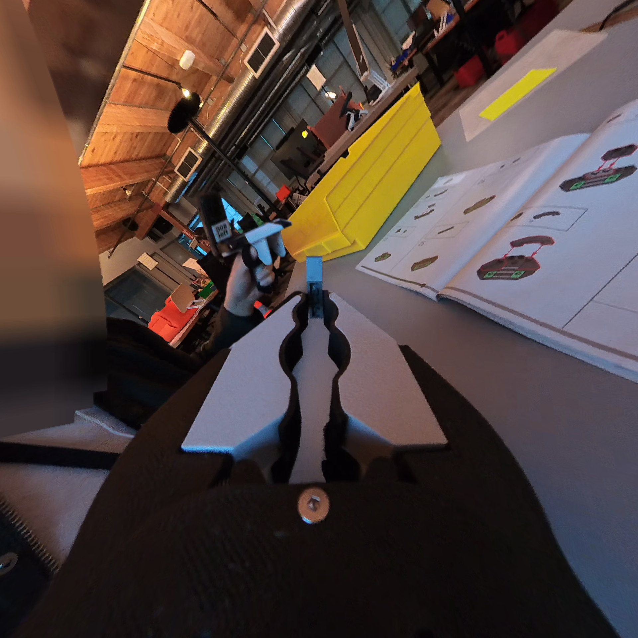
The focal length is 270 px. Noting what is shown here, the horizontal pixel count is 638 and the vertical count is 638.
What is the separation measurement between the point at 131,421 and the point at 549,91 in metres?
0.627

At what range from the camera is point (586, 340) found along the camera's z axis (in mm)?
126

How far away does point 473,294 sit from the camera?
7.03 inches

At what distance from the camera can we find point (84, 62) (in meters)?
2.419

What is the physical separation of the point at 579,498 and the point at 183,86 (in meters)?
6.714

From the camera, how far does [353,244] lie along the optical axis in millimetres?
426

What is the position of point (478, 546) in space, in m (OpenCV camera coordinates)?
(0.027, 0.038, 0.045)

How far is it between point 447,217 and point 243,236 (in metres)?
0.289

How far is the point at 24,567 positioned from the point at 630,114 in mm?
517

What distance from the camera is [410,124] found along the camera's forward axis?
43.7cm

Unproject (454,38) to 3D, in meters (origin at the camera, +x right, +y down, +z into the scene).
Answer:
(1.636, -3.377, 3.225)

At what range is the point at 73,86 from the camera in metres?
2.516

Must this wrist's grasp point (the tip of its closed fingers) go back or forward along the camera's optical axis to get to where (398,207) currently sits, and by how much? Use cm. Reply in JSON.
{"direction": "forward", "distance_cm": 28.3}

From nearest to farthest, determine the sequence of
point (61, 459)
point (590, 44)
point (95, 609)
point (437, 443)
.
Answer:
1. point (95, 609)
2. point (437, 443)
3. point (61, 459)
4. point (590, 44)

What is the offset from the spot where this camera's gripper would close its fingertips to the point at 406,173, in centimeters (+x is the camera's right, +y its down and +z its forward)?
(14.8, -22.9, 29.4)

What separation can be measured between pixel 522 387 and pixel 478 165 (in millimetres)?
307

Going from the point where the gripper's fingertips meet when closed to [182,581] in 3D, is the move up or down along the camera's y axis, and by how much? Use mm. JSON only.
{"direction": "down", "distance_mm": 54}

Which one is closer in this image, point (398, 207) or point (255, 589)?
point (255, 589)

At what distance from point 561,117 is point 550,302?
25.3 cm

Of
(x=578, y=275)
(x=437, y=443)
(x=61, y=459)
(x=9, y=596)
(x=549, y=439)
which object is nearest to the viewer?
(x=437, y=443)

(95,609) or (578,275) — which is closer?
(95,609)

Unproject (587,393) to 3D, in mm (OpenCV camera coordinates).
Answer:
(117, 33, 116)

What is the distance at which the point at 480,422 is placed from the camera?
69mm

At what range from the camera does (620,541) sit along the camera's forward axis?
8.6 centimetres

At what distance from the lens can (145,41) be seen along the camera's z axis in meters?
3.284

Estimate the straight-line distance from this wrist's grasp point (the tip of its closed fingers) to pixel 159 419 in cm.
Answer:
10.0

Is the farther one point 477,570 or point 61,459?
point 61,459
